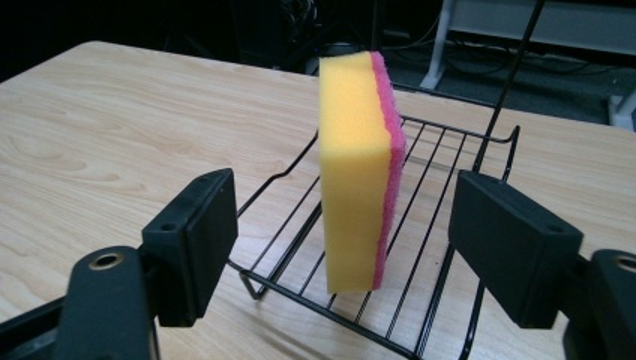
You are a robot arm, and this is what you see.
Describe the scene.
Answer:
A yellow and pink sponge stands upright on a black wire rack on a light wood-look table. Dark gripper fingers are visible on the left and right. The background is dark, with some cables and light-coloured legs in view.
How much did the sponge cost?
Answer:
Can't tell from the photo.
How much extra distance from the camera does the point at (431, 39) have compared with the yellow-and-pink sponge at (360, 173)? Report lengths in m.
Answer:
1.600 meters.
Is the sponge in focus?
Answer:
Yes, the sponge looks reasonably sharp.
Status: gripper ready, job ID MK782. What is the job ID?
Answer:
The job ID is MK782.
